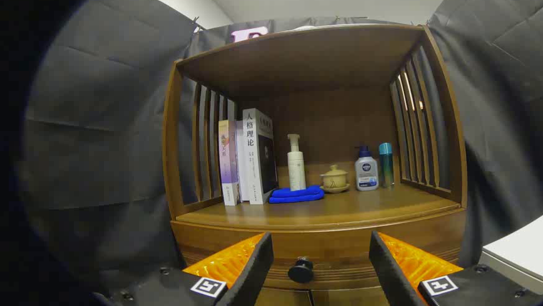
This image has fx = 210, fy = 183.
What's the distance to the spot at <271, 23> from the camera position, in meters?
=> 1.419
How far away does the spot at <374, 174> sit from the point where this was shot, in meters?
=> 0.497
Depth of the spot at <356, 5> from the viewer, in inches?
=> 61.4
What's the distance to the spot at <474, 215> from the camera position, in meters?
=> 0.599
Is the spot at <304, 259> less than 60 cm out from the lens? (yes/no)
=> yes
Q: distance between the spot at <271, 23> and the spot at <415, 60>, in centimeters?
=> 153.0
